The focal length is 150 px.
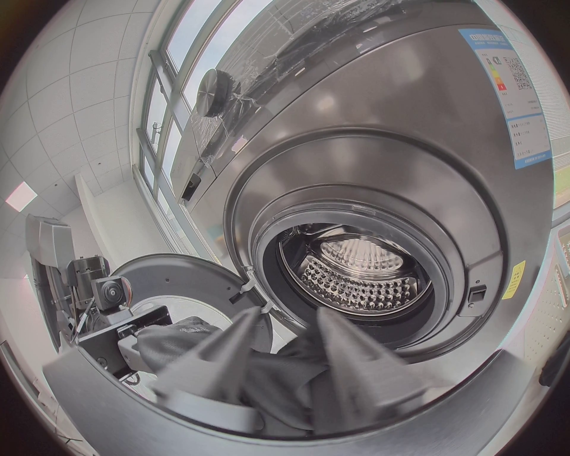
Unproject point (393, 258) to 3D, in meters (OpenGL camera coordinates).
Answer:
(0.353, -0.101, -0.435)

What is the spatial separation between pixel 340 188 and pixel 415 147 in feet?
0.239

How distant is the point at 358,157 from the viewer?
0.113m

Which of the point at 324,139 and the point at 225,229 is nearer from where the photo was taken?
the point at 324,139

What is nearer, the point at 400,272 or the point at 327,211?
the point at 327,211

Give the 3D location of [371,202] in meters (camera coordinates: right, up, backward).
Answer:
(0.078, 0.023, -0.128)

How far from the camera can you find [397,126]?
0.082 m

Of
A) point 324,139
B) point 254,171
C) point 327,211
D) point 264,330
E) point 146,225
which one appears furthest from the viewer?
point 146,225

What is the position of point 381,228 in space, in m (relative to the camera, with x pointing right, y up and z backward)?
(0.090, -0.001, -0.130)

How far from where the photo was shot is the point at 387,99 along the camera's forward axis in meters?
0.075

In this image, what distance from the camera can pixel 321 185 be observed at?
0.490ft

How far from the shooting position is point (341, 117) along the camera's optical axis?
3.90 inches

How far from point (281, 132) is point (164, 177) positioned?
287.5 centimetres

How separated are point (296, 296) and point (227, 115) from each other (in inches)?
14.71

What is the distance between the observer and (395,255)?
1.399ft

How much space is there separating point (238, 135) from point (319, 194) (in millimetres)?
112

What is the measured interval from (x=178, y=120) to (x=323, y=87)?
156.1 cm

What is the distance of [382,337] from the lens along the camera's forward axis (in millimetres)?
229

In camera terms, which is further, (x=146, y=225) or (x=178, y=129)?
(x=146, y=225)

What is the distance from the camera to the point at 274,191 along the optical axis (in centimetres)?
18.3

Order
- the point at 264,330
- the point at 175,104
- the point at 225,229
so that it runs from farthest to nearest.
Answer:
the point at 175,104 → the point at 264,330 → the point at 225,229

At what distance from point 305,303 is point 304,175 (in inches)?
12.67

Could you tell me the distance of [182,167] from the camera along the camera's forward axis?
255mm
